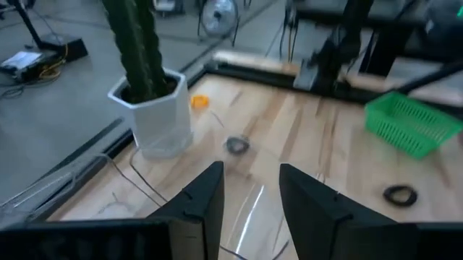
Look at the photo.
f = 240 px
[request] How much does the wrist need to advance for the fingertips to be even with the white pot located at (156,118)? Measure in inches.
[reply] 12.0
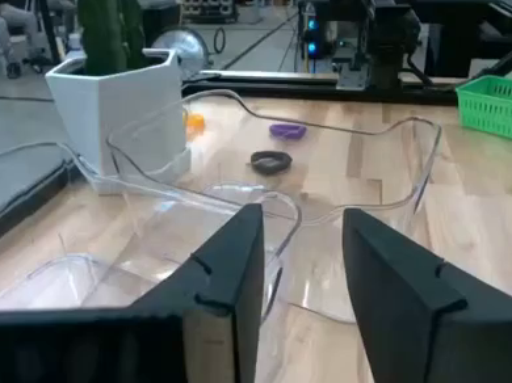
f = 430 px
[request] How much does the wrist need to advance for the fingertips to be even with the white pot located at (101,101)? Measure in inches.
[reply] 12.8
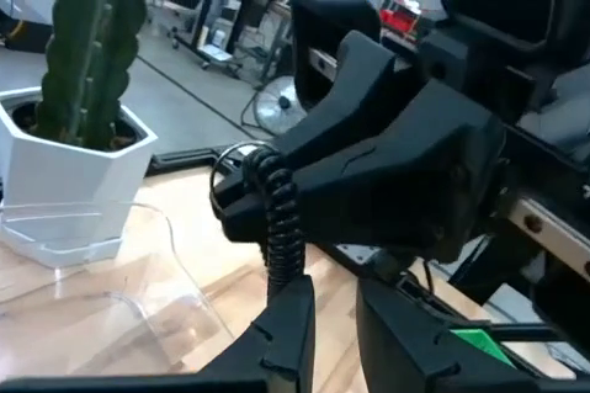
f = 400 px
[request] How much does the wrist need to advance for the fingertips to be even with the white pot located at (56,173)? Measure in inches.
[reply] 9.7
